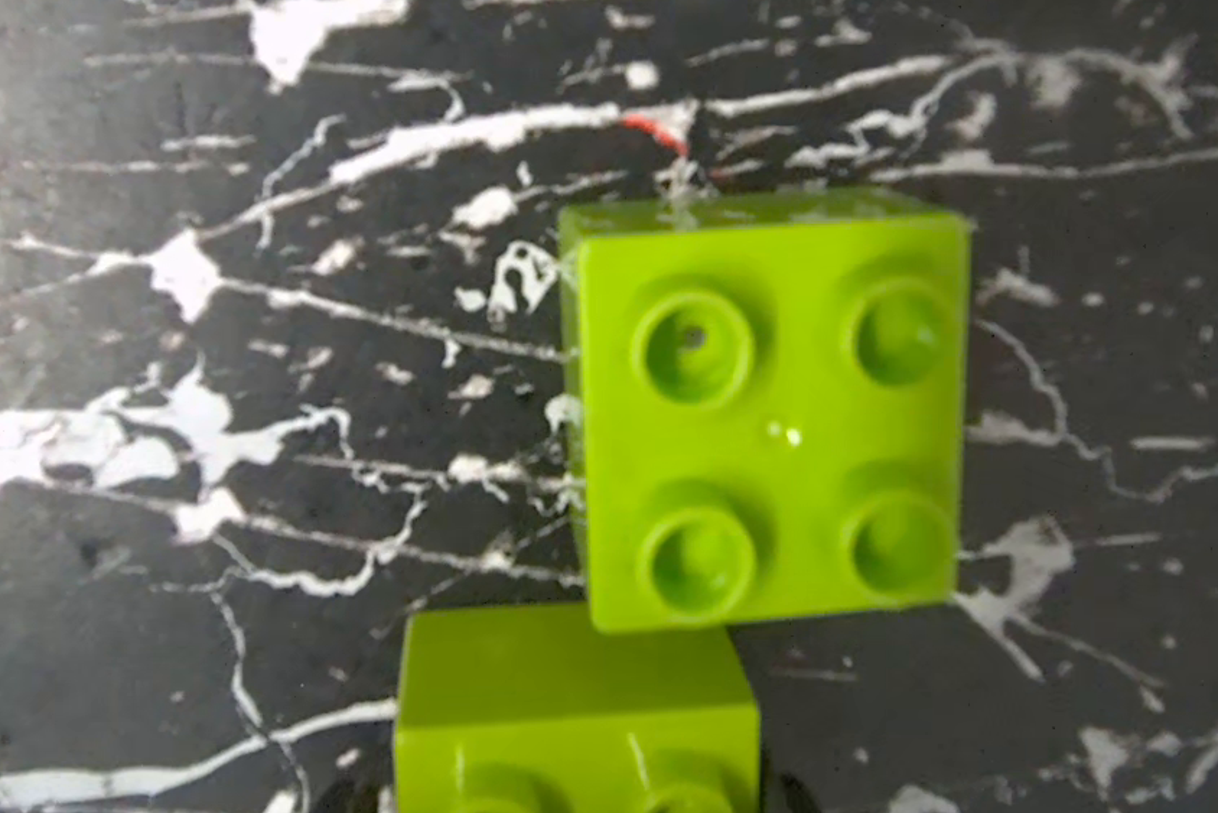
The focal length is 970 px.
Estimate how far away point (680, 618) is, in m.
0.078
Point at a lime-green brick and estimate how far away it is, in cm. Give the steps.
Position in the image: (768, 321)
Opposite edges: (579, 421), (962, 396)
Apparent size = sqrt((962 - 579)**2 + (421 - 396)**2) = 384 px
True size ~ 3.1 cm
Distance from the camera = focal length * true size / apparent size = 970 * 3.1 / 384 = 7.8 cm
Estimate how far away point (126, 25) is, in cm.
8.7
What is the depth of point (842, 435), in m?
0.079
